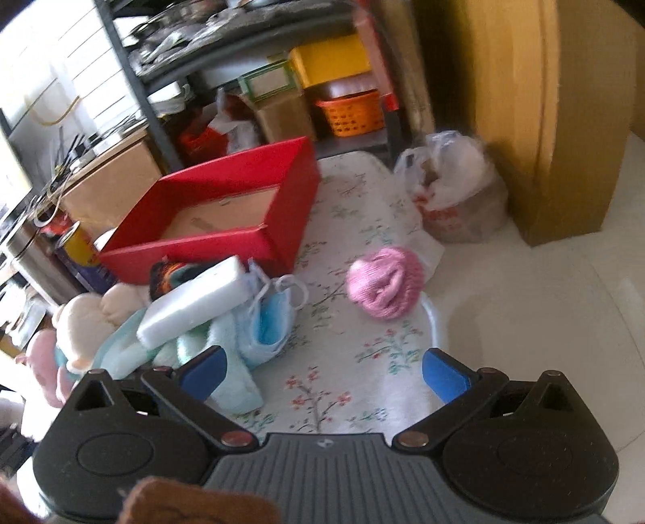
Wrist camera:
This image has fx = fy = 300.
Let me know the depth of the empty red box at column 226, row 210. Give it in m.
0.417
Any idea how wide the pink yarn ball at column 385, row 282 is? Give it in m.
0.058
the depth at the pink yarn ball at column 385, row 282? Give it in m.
0.211
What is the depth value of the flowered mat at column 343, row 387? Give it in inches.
8.5
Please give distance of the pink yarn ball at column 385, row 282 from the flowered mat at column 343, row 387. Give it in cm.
8.4
